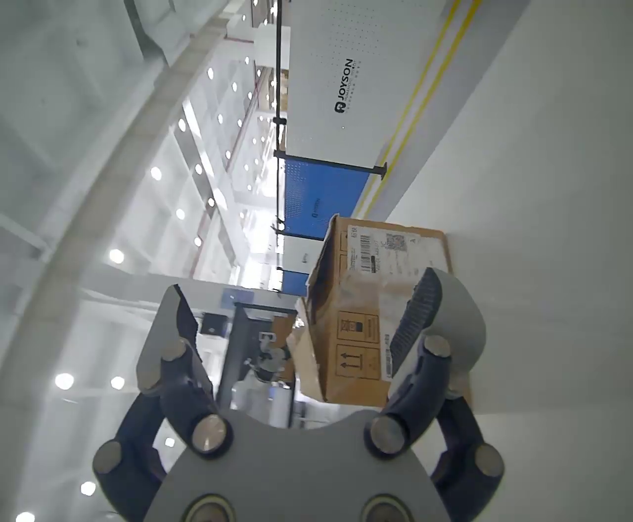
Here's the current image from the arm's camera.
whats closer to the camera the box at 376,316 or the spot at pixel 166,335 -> the spot at pixel 166,335
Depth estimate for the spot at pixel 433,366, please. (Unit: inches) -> 2.6 in
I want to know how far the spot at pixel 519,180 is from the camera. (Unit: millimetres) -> 219 mm
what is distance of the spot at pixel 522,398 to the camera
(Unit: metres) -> 0.189 m
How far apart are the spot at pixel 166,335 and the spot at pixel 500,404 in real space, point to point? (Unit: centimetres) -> 28.9 cm
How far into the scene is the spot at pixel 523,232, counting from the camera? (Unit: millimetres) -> 210 mm
